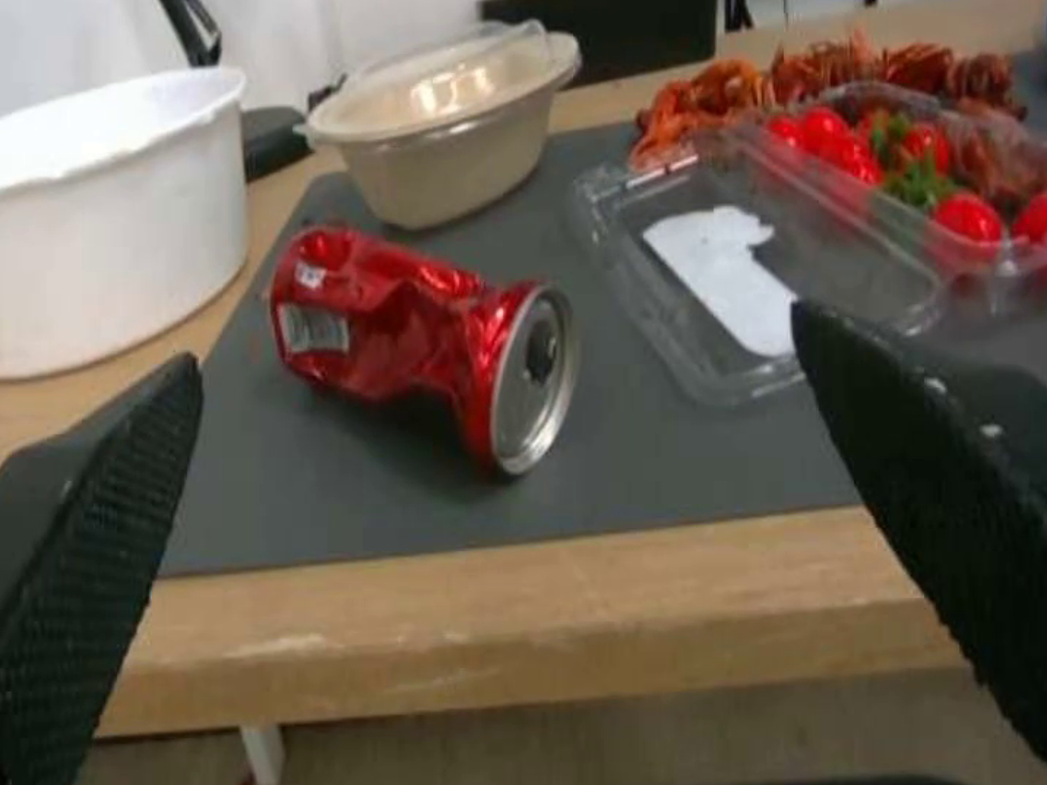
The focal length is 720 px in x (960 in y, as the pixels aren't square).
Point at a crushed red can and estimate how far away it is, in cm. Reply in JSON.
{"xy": [418, 347], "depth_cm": 26.0}
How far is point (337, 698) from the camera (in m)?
0.211
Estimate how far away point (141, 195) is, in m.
0.376
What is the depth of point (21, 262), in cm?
36.2
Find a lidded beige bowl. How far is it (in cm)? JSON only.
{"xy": [448, 127], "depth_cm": 40.8}
